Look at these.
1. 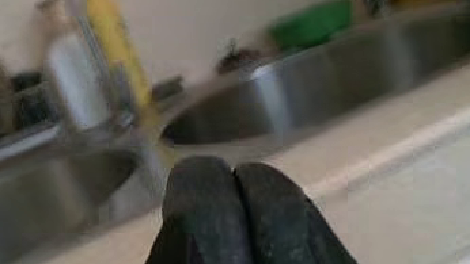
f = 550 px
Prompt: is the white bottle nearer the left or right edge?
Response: Left.

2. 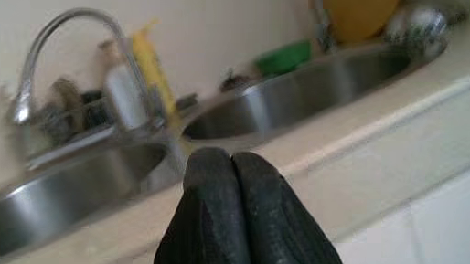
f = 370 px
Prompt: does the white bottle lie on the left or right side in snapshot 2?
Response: Left.

